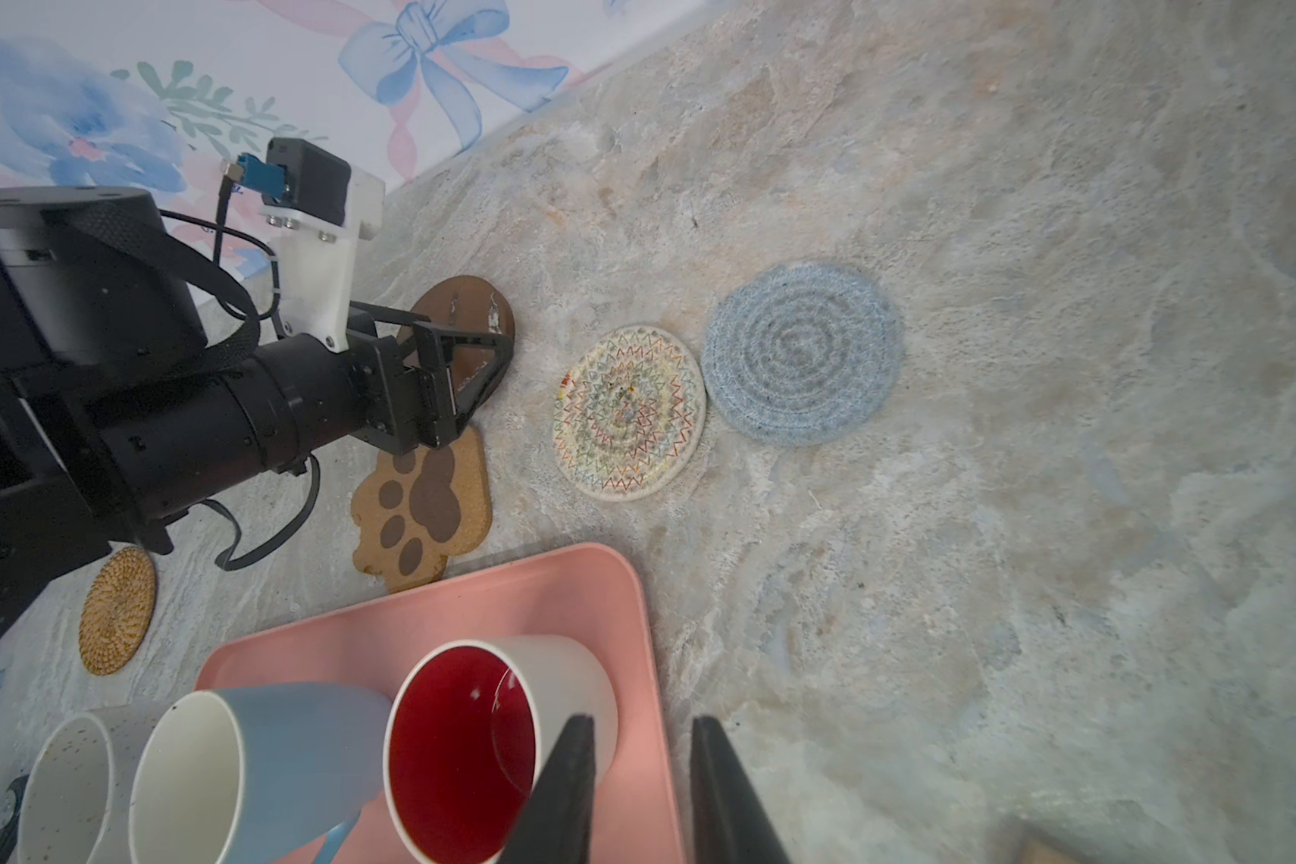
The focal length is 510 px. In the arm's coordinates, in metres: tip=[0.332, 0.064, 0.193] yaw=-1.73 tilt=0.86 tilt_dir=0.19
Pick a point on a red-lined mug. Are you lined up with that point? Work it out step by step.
Red-lined mug: pixel (463, 756)
Spot straight below the gripper: (785, 680)
Gap right in the picture ≈ -0.163 m
Gap up in the picture ≈ -0.037 m
Picture right, in the arm's axes = (cos(yaw), sin(yaw)) = (cos(-1.73), sin(-1.73)) = (-0.159, -0.987)
Picture up, in the arm's axes = (-sin(yaw), cos(yaw)) = (0.987, -0.159)
Move = gap right × picture right + gap up × picture up = -0.163 × (-0.159, -0.987) + (-0.037) × (0.987, -0.159) = (-0.011, 0.167) m
Target = tip + move = (0.332, 0.064) + (-0.011, 0.167) = (0.321, 0.231) m
Distance to move = √((-0.011)² + 0.167²) = 0.167 m
Lined up (within 0.02 m)? 0.167 ≥ 0.02, so no
